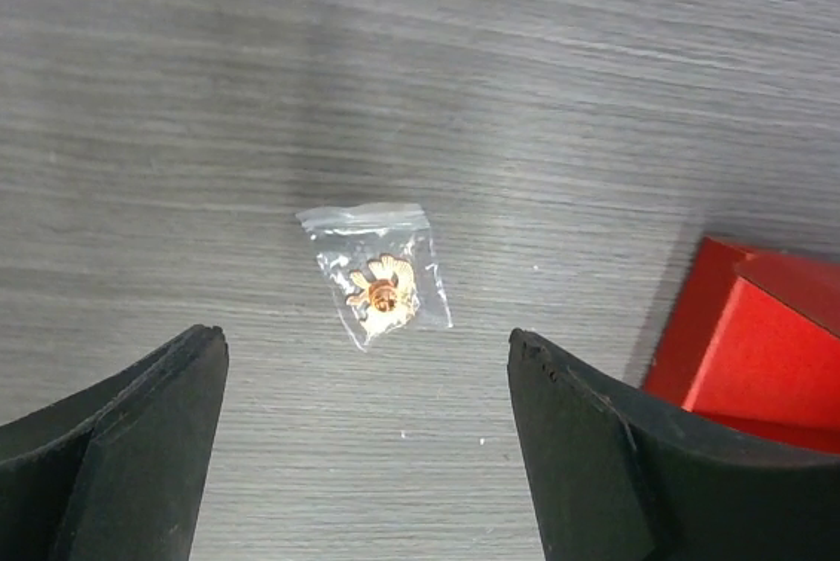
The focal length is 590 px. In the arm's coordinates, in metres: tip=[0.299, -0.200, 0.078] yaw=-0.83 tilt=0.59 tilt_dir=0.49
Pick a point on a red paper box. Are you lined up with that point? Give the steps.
Red paper box: pixel (756, 350)
Where the gripper would land: (339, 269)
Error right in the picture ≈ 0.178 m
Error up in the picture ≈ -0.045 m
Picture right, in the arm's axes = (cos(yaw), sin(yaw)) = (cos(-0.83), sin(-0.83)) = (0.675, -0.738)
Picture up, in the arm's axes = (-sin(yaw), cos(yaw)) = (0.738, 0.675)
Move = error right × picture right + error up × picture up = 0.178 × (0.675, -0.738) + (-0.045) × (0.738, 0.675) = (0.087, -0.162) m
New position = tip + move = (0.299, -0.200) + (0.087, -0.162) = (0.386, -0.362) m
Length of the move = √(0.087² + (-0.162)²) = 0.184 m
Lined up (within 0.02 m)? 0.184 ≥ 0.02, so no
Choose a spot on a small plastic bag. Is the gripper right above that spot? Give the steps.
Small plastic bag: pixel (375, 247)
Where the gripper would land: (339, 269)
Error right in the picture ≈ 0.013 m
Error up in the picture ≈ 0.007 m
Picture right, in the arm's axes = (cos(yaw), sin(yaw)) = (cos(-0.83), sin(-0.83)) = (0.675, -0.738)
Picture up, in the arm's axes = (-sin(yaw), cos(yaw)) = (0.738, 0.675)
Move = error right × picture right + error up × picture up = 0.013 × (0.675, -0.738) + 0.007 × (0.738, 0.675) = (0.014, -0.005) m
New position = tip + move = (0.299, -0.200) + (0.014, -0.005) = (0.313, -0.205) m
Length of the move = √(0.014² + (-0.005)²) = 0.015 m
Lined up (within 0.02 m)? 0.015 < 0.02, so yes
